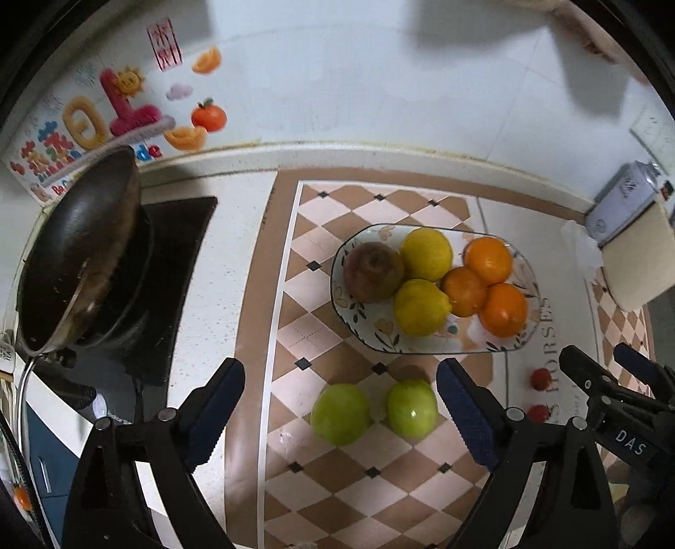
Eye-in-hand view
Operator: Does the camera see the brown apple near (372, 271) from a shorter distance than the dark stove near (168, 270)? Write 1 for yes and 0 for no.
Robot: 1
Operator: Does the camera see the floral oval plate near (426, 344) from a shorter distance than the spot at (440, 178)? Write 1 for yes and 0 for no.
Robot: 1
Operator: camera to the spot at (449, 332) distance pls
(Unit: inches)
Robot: ~10.6 inches
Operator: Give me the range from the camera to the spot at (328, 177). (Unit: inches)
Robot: ~14.6 inches
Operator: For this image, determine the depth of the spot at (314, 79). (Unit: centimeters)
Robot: ~24.7 centimeters
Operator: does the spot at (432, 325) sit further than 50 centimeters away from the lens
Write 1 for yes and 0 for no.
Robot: 0
